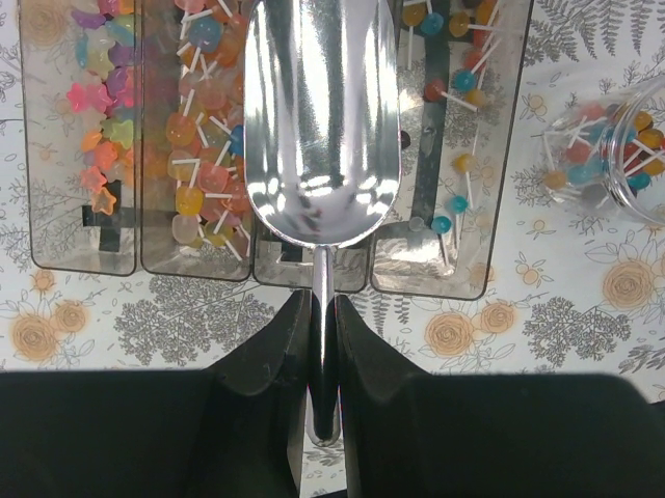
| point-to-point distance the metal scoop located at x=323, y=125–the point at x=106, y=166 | 27 centimetres |
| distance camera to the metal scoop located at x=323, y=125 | 13 centimetres |
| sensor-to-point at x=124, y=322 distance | 35 centimetres |
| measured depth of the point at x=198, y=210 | 31 centimetres |
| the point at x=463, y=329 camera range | 34 centimetres |
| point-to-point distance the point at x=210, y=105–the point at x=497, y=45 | 22 centimetres |
